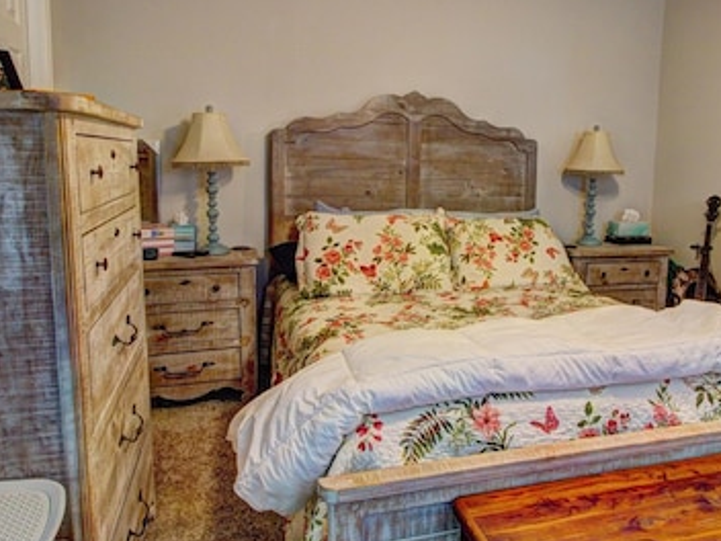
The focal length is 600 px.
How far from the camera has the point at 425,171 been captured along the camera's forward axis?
3.51m

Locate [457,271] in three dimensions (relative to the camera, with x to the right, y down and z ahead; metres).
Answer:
(0.49, 0.00, 2.93)

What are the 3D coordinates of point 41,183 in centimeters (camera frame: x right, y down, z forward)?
(-58, -16, 119)

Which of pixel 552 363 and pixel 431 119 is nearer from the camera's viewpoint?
pixel 552 363

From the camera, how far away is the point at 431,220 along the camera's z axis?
3.06 metres

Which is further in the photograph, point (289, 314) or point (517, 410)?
point (289, 314)

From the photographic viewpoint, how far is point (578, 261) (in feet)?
11.2

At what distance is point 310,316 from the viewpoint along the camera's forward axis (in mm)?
2450

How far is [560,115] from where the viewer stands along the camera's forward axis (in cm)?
372

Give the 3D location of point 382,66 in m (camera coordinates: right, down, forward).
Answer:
(0.14, -1.19, 3.45)

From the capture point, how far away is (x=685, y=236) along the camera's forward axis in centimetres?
363

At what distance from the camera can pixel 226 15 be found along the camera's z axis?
3255 millimetres

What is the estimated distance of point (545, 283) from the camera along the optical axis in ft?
9.60

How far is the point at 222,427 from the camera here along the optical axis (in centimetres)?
294

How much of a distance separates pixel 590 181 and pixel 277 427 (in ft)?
9.52

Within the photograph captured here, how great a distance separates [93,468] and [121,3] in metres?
2.60

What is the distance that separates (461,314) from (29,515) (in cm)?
160

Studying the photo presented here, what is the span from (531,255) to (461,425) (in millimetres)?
1677

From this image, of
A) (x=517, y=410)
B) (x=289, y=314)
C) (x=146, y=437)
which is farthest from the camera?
(x=289, y=314)

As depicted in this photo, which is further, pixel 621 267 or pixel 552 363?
pixel 621 267

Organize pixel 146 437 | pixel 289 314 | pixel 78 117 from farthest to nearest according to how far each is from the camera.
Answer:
1. pixel 289 314
2. pixel 146 437
3. pixel 78 117

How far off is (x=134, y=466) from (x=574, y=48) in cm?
335

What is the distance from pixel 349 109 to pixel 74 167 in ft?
7.78
